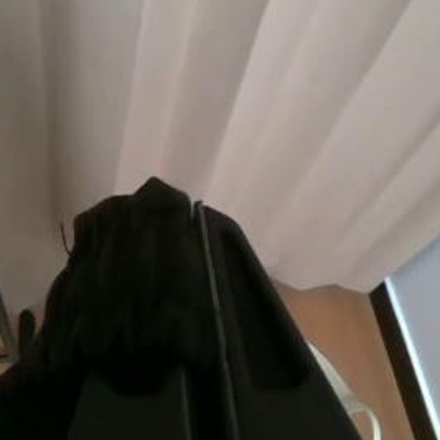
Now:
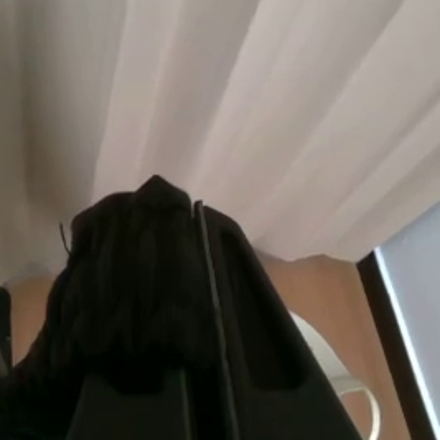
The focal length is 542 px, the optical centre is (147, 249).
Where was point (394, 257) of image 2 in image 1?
[404, 287]
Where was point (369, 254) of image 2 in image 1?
[380, 284]
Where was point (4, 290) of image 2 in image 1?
[29, 313]
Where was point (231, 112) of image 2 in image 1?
[234, 146]
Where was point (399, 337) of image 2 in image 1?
[411, 364]
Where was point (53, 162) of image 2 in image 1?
[75, 190]
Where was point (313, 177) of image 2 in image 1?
[318, 207]
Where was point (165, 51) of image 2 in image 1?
[173, 92]
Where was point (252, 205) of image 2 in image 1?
[262, 233]
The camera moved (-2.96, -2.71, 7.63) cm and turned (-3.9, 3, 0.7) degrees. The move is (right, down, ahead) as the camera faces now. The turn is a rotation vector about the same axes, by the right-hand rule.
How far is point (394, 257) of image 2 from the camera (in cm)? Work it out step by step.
Same point in image 1: (404, 287)
Lens distortion: small
Without the rotation = (404, 287) rotated by (3.9, -3, -0.7) degrees = (370, 247)
Shift in x = 370 − 394 = -24 px
Pixels from centre = 370 − 147 = 223 px
Depth = (focal length × move right − pixels from centre × move ahead) ÷ shift = (542 × (-2.96) − 223 × 7.63) ÷ (-24) = (-1604.32 − 1701.49) ÷ (-24) = -3305.81 ÷ (-24) = 137.7 cm
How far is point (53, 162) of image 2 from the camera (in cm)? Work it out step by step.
Same point in image 1: (75, 190)
Lens distortion: small
Without the rotation = (75, 190) rotated by (3.9, -3, -0.7) degrees = (44, 153)
Shift in x = 44 − 53 = -9 px, too small to triangulate
Depth ≈ 88.2 cm
